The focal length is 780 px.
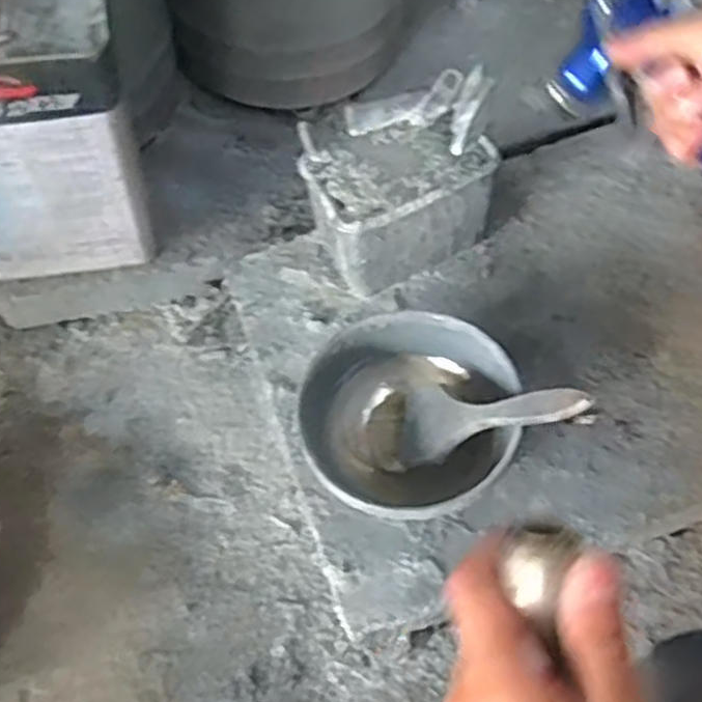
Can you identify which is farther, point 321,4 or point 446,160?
point 321,4

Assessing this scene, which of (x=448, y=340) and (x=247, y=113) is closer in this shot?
(x=448, y=340)

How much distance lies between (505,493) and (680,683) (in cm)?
31.7

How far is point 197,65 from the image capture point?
2.802ft

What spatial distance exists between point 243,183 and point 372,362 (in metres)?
0.30

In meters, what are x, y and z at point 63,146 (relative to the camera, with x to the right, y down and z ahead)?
(-0.230, -0.163, 0.630)

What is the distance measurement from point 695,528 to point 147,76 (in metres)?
0.69

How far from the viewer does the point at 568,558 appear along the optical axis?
25.2 centimetres

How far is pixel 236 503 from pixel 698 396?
0.42 meters

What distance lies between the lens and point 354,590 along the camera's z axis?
0.61 m

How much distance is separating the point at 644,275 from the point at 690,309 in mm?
51

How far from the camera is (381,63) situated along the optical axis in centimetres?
85.7

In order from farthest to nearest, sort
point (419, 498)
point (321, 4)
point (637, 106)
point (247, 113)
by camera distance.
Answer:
point (247, 113)
point (321, 4)
point (419, 498)
point (637, 106)

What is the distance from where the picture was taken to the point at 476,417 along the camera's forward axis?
1.952 feet

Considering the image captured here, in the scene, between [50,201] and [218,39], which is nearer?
[50,201]

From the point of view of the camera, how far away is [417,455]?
2.009ft

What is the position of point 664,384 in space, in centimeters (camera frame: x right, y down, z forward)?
(26.7, 2.9, 67.0)

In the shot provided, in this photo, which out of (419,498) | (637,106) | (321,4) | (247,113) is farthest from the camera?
(247,113)

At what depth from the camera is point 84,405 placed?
2.566ft

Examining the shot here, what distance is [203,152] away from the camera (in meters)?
0.86

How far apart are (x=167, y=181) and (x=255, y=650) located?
0.48 meters

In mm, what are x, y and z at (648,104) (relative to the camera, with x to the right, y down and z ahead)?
(179, -147, 484)

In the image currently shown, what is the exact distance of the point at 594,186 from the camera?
784mm
